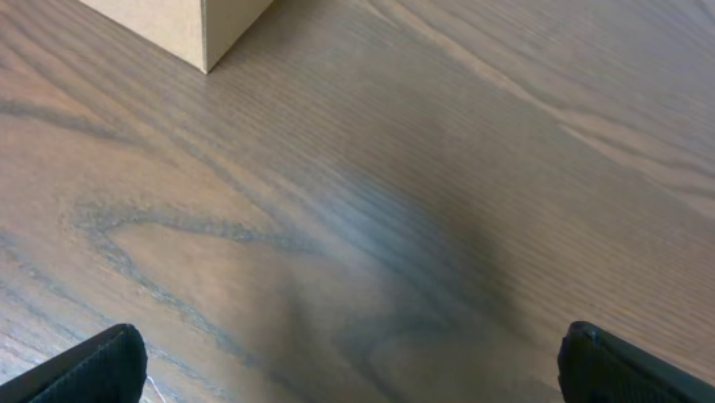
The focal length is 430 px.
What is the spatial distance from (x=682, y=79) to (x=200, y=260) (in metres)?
0.435

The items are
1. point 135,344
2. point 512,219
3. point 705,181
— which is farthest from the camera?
point 705,181

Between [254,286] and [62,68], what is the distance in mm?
160

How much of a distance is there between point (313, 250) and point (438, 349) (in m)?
0.084

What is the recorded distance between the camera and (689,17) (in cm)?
43.7

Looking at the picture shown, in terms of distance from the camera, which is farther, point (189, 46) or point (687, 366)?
point (687, 366)

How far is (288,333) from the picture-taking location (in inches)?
8.20

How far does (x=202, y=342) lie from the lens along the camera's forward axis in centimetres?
19.6

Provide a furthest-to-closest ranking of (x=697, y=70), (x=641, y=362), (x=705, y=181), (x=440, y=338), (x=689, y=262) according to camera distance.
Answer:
(x=697, y=70)
(x=705, y=181)
(x=689, y=262)
(x=440, y=338)
(x=641, y=362)

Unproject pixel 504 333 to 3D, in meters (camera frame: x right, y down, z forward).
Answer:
(0.082, 0.074, 0.241)

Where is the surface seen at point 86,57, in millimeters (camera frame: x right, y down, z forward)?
(-152, -81, 234)

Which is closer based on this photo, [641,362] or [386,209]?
[641,362]

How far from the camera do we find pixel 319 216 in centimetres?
23.7

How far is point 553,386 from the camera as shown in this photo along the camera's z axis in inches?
9.32

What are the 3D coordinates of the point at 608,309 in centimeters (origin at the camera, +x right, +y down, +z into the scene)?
(15.5, 6.7, 26.7)

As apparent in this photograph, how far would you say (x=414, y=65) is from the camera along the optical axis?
0.303 meters

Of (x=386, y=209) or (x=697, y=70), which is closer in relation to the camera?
(x=386, y=209)

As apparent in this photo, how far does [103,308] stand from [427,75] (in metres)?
0.241

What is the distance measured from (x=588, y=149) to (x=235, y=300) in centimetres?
26.9

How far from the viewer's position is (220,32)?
0.238 metres

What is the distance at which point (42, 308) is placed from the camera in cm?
18.3

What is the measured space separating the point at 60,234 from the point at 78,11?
138 mm

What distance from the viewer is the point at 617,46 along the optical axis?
15.00 inches
